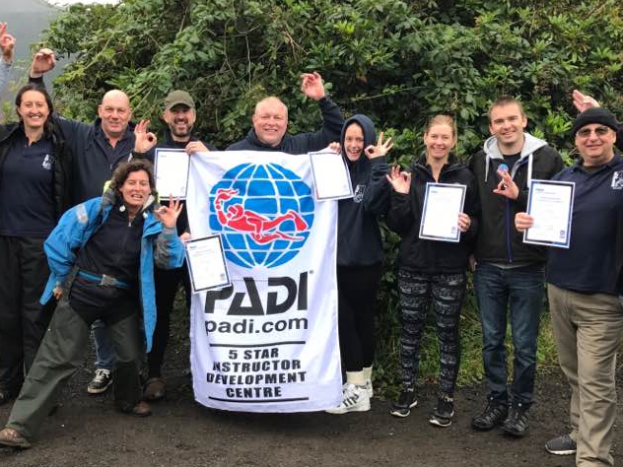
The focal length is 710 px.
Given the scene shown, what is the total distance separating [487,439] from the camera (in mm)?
4799

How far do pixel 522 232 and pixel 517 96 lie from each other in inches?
93.4

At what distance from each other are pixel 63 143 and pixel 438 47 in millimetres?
3232

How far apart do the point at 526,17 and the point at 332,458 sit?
16.0 feet

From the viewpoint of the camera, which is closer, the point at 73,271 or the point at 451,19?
the point at 73,271

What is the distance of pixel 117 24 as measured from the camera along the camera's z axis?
24.0 feet

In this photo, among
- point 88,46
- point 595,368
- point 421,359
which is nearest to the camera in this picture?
point 595,368

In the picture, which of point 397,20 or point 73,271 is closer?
point 73,271

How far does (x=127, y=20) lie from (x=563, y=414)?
5.42 meters

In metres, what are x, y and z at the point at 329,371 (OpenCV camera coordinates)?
(0.13, 0.96, 4.91)

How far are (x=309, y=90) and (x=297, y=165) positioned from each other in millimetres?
581

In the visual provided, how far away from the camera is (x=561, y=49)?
6.90m

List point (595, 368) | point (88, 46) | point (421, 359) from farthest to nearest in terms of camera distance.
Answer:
point (88, 46), point (421, 359), point (595, 368)

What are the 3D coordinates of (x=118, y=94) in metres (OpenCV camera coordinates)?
(-1.41, -1.02, 5.27)

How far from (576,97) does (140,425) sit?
12.0 ft

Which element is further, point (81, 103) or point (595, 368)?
point (81, 103)

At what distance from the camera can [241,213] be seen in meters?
4.94

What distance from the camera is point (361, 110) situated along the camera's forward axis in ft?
21.4

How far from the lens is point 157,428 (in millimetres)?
4923

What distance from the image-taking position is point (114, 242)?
473cm

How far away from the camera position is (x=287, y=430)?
16.4ft

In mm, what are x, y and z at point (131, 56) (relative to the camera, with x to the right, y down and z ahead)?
(-1806, -1776, 7234)

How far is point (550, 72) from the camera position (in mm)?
6510
